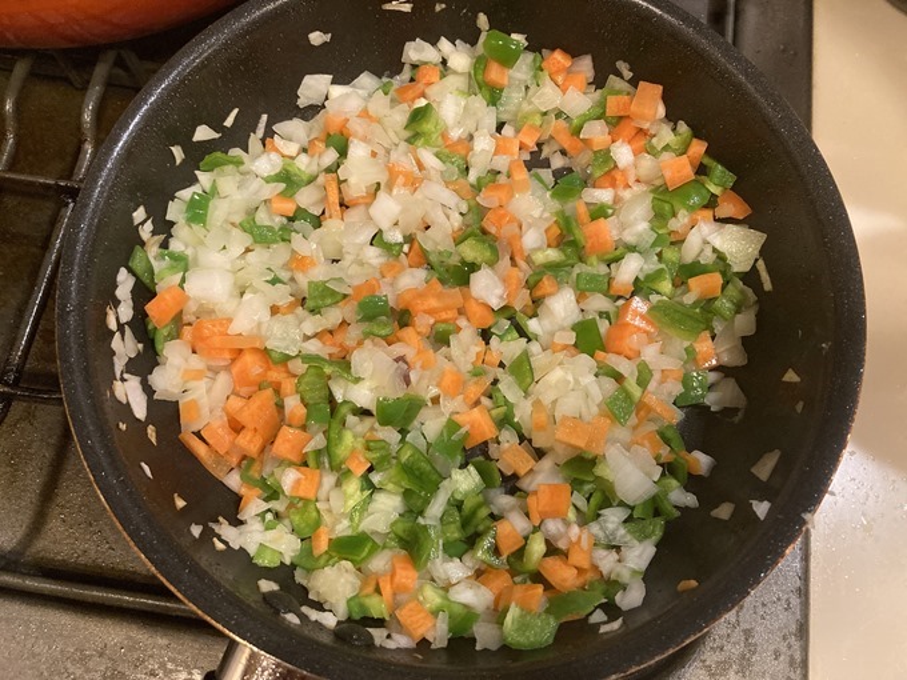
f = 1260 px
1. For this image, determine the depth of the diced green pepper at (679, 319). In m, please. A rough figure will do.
approx. 0.43 m
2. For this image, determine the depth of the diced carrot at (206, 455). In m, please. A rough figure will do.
approx. 0.42 m
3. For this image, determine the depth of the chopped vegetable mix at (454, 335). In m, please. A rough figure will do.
approx. 0.43 m
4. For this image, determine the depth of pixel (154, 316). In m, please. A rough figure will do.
approx. 0.42 m
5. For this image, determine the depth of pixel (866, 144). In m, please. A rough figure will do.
approx. 0.48 m
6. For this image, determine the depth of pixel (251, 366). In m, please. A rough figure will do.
approx. 0.43 m
